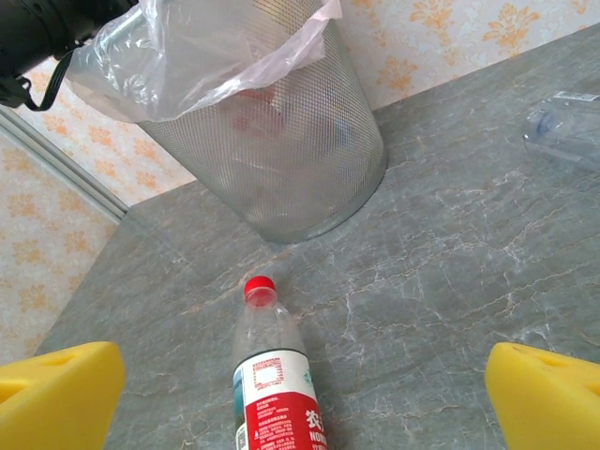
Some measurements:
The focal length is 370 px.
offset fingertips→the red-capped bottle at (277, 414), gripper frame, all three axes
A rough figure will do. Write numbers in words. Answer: eighteen millimetres to the left, one hundred fifty-five millimetres down, ninety-eight millimetres forward
